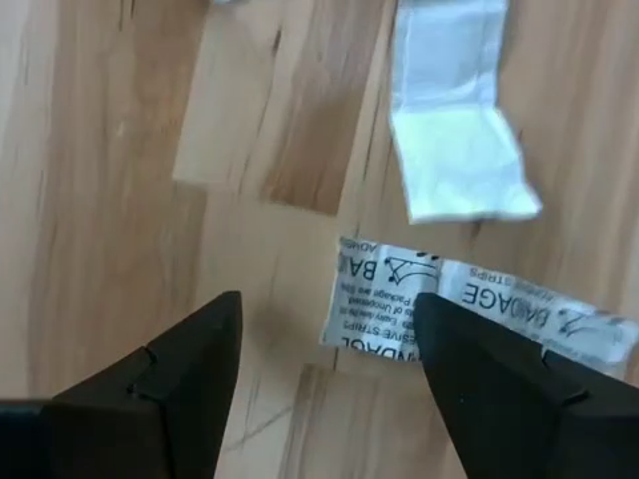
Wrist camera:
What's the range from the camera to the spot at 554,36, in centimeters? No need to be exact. 12
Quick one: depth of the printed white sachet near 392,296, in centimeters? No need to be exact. 11
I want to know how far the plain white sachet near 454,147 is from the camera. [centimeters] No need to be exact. 11
